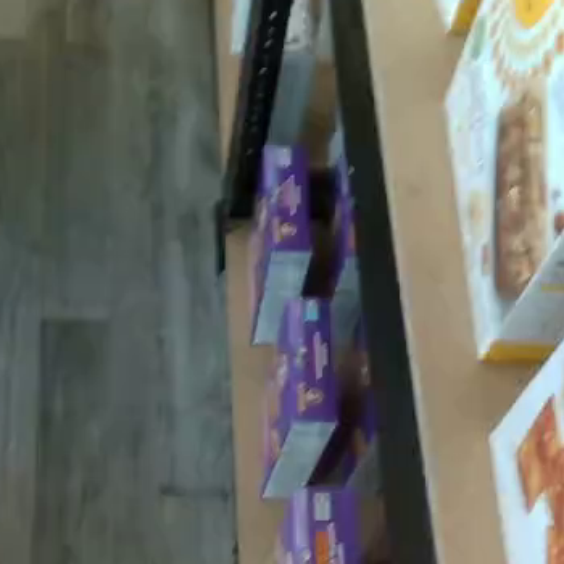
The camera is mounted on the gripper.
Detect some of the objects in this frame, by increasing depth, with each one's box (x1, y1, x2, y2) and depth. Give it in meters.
1. purple snack box: [263, 298, 338, 498], 0.915 m
2. purple snack box: [251, 145, 316, 345], 0.990 m
3. purple snack box: [330, 131, 361, 346], 1.036 m
4. purple snack box: [348, 322, 380, 495], 1.056 m

